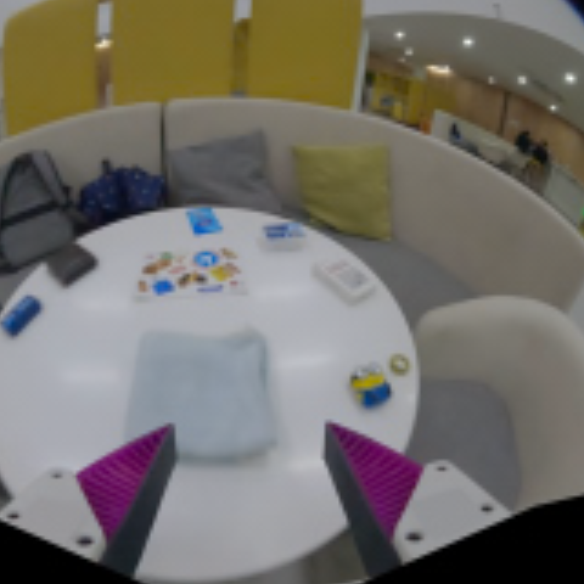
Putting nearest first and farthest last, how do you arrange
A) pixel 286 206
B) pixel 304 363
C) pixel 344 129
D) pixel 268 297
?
pixel 304 363, pixel 268 297, pixel 344 129, pixel 286 206

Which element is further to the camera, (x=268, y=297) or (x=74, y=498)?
(x=268, y=297)

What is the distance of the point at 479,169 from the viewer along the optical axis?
1018 mm

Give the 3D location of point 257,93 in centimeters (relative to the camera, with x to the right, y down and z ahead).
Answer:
(-13.4, -94.9, 130.0)

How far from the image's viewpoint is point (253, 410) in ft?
1.31

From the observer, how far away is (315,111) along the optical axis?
1.22 meters

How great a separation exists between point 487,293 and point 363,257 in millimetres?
561

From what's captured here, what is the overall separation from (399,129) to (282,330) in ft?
3.59

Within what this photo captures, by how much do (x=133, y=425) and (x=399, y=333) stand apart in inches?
18.59

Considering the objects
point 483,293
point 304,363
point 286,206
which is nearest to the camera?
point 304,363

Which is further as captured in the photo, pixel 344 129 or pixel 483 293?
pixel 344 129

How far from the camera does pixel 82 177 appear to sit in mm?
1114

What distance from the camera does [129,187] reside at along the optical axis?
1.13 meters

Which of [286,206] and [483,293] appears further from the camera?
[286,206]

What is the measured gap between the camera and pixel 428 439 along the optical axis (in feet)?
2.08

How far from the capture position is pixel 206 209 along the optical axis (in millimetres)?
813

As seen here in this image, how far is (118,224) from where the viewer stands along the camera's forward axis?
72.8 cm

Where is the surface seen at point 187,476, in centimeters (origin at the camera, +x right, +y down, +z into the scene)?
(-12.3, 22.8, 33.2)

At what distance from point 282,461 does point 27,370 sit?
0.44 meters

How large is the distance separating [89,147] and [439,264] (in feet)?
5.21

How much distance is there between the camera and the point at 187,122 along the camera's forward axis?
1.20 meters

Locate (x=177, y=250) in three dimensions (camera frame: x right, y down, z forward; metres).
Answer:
(-0.251, -0.095, 0.669)

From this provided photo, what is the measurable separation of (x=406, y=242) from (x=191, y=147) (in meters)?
1.01
